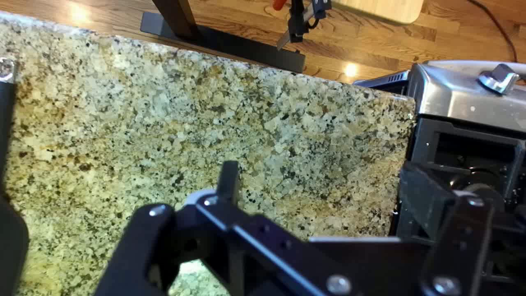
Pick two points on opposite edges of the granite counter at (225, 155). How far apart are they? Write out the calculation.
Physical span ≈ 56.7 cm
Edge pixels: (8, 155), (404, 155)
Apparent span = 404 - 8 = 396 px
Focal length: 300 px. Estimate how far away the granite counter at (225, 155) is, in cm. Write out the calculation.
Depth = focal length · physical span / apparent span = 300 · 56.7 / 396 = 43.0 cm
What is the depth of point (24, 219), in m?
0.421
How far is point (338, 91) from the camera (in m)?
0.443
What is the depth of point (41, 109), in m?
0.406
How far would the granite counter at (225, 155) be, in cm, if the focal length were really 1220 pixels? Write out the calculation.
Depth = focal length · physical span / apparent span = 1220 · 56.7 / 396 = 174.7 cm
